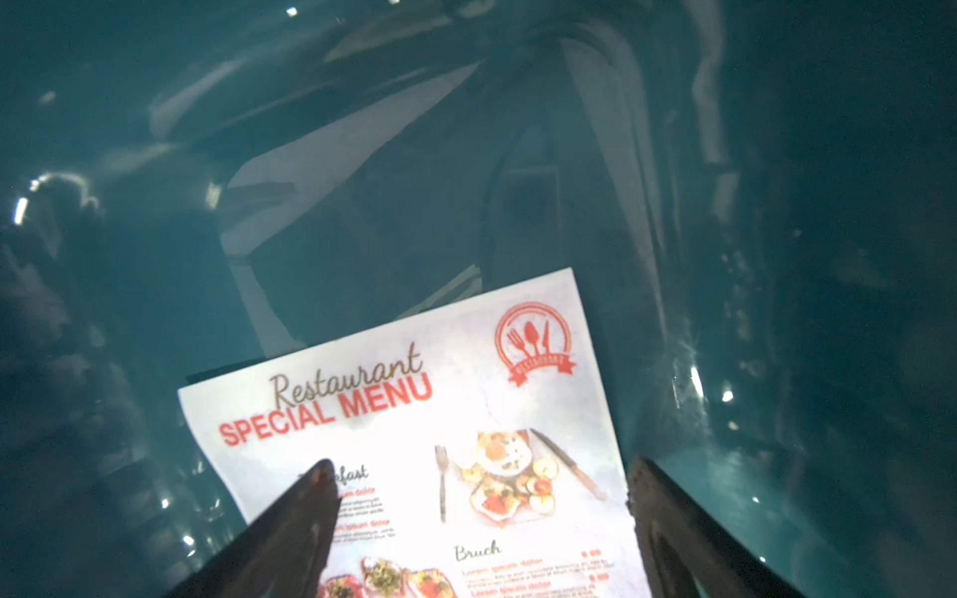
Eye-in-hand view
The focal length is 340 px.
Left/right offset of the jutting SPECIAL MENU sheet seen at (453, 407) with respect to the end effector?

left 1.0 cm

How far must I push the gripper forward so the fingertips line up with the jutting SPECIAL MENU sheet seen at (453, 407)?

2.0 cm

